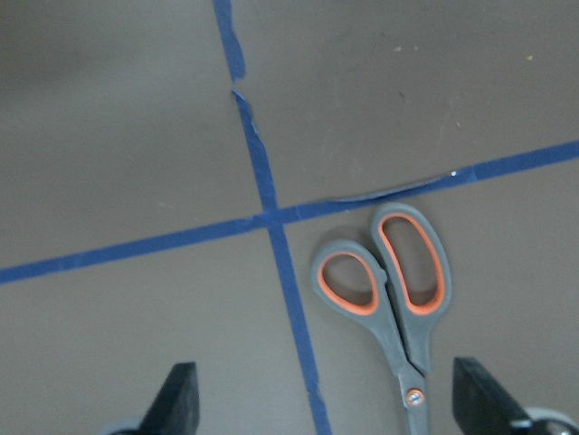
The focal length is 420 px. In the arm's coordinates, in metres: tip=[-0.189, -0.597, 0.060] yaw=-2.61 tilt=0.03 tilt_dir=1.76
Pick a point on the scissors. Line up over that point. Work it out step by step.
Scissors: pixel (401, 323)
Going straight down, the gripper lands at: (313, 293)
Gap right in the image ≈ 0.051 m
Gap up in the image ≈ -0.017 m
Image right, in the arm's axes = (cos(yaw), sin(yaw)) = (cos(-2.61), sin(-2.61)) = (-0.862, -0.507)
Image up, in the arm's axes = (-sin(yaw), cos(yaw)) = (0.507, -0.862)
Move = gap right × image right + gap up × image up = 0.051 × (-0.862, -0.507) + (-0.017) × (0.507, -0.862) = (-0.053, -0.011) m
New position = tip + move = (-0.189, -0.597) + (-0.053, -0.011) = (-0.242, -0.608) m
Length of the move = √((-0.053)² + (-0.011)²) = 0.054 m
Lined up before the move (within 0.02 m)? 0.054 ≥ 0.02, so no
